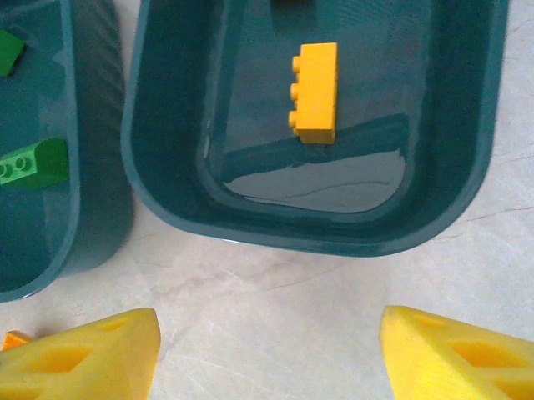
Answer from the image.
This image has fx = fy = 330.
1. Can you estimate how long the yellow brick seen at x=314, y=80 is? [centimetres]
6 cm
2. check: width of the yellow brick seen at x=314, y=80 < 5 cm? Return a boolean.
true
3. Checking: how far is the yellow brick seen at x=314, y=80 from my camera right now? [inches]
7 in
